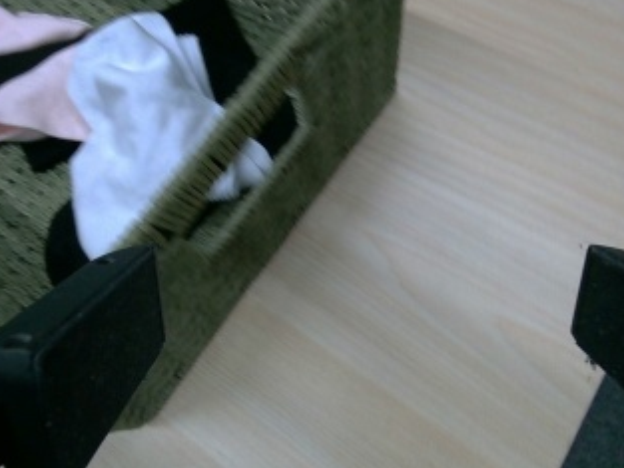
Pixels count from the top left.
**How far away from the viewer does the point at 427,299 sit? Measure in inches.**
9.6 in

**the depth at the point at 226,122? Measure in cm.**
15.6 cm

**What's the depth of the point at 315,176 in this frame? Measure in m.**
0.249 m

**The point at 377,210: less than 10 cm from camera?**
no

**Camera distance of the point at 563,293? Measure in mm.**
233 mm

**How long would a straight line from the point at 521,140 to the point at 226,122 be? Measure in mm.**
196 mm

